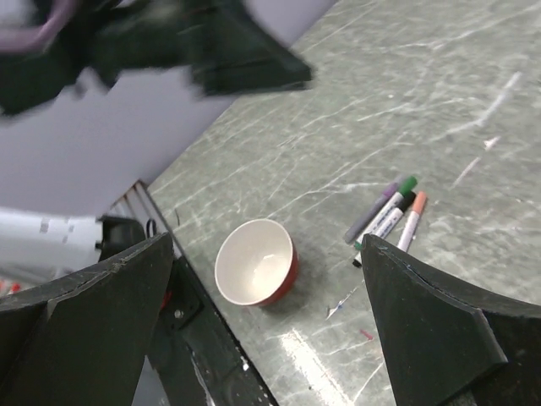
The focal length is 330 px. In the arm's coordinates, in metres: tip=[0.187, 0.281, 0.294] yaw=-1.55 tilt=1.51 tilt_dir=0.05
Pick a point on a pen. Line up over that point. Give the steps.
Pen: pixel (361, 223)
Going straight down, the gripper lands at: (398, 357)
Error right in the image ≈ -0.016 m
Error up in the image ≈ 0.168 m
Image right, in the arm's axes = (cos(yaw), sin(yaw)) = (cos(-1.55), sin(-1.55)) = (0.021, -1.000)
Image up, in the arm's axes = (-sin(yaw), cos(yaw)) = (1.000, 0.021)
Move = error right × image right + error up × image up = -0.016 × (0.021, -1.000) + 0.168 × (1.000, 0.021) = (0.168, 0.020) m
Goal = tip + move = (0.187, 0.281) + (0.168, 0.020) = (0.355, 0.301) m
Distance to move = √(0.168² + 0.020²) = 0.169 m
Already lined up (within 0.02 m)? 0.169 ≥ 0.02, so no
